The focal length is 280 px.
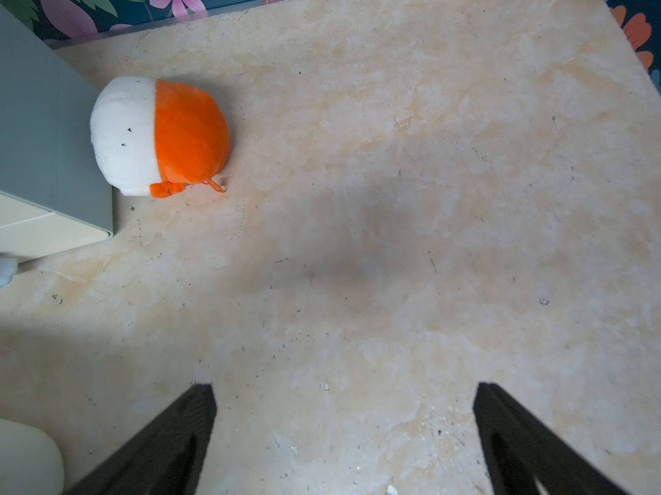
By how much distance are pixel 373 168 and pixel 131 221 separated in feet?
0.719

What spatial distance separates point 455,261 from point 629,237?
0.141 metres

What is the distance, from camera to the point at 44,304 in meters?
0.233

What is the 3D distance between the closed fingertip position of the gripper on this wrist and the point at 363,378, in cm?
12.0

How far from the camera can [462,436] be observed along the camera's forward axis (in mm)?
194

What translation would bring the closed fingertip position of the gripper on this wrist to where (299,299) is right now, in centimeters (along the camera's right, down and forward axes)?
(-2.5, -1.1, 12.7)

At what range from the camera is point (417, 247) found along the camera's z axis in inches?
8.99

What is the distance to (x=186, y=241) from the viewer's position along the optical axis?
239 mm

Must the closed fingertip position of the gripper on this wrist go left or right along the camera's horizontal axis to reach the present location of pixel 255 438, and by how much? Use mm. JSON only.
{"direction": "left", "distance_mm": 54}

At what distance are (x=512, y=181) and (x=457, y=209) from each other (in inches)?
2.16

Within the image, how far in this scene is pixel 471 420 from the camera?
0.196 meters

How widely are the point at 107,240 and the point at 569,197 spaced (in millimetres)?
398

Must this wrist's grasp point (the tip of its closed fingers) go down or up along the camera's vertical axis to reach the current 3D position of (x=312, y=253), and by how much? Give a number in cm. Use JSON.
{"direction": "up", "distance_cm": 4.5}

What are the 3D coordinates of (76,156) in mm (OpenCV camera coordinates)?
(-194, -65, 211)

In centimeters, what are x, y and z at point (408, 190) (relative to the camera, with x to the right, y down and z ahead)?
(6.8, -4.7, 24.1)

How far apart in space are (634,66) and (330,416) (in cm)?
40.7

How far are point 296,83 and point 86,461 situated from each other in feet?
1.108

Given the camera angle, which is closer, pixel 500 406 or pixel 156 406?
pixel 500 406

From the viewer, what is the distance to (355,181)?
0.246 m

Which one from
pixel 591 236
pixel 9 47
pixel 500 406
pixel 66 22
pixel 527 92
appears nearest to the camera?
pixel 500 406

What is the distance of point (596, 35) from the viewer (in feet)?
0.902

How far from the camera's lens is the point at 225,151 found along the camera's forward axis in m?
0.236

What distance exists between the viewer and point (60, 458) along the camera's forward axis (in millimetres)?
201

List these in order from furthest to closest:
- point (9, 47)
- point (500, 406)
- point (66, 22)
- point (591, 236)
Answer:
1. point (66, 22)
2. point (591, 236)
3. point (9, 47)
4. point (500, 406)

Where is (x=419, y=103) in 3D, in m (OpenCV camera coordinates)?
(0.085, -0.128, 0.263)

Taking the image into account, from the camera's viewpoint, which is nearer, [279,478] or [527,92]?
[279,478]

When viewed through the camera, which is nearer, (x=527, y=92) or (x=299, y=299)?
(x=299, y=299)
